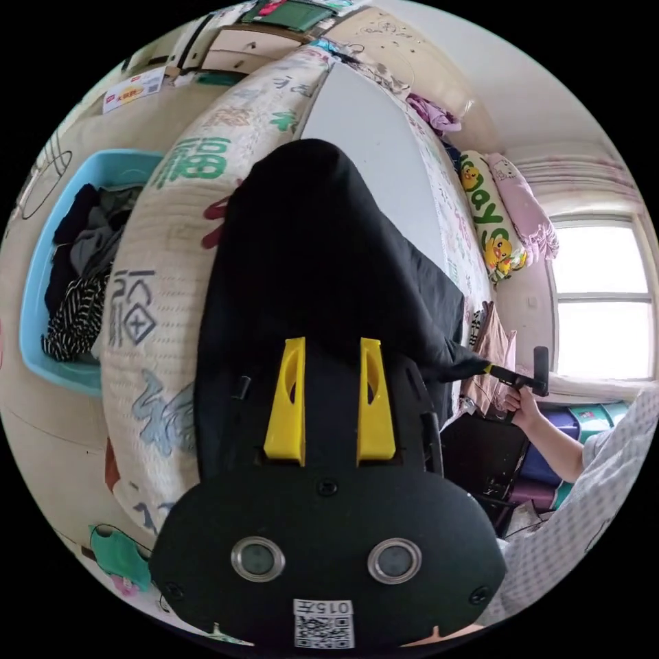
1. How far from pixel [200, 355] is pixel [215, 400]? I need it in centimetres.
4.5 cm
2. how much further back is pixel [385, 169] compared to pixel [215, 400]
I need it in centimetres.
18.9 cm
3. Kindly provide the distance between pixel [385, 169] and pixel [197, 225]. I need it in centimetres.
43.2 cm
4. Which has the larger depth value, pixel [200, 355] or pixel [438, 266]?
Pixel [438, 266]
